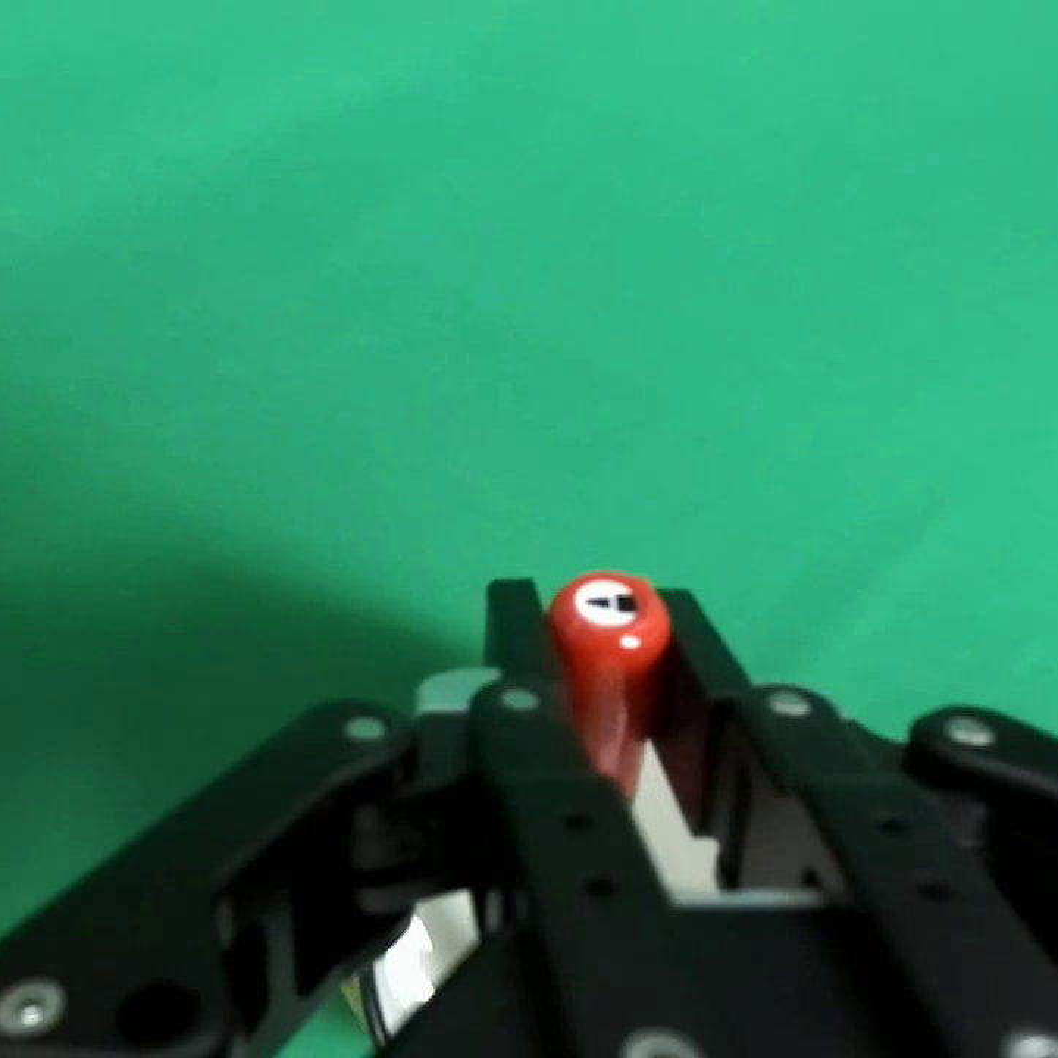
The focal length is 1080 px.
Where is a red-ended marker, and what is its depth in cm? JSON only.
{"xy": [610, 622], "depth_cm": 15.3}
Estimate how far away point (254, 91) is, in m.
0.304
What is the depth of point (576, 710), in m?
0.156
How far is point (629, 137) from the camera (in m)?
0.329
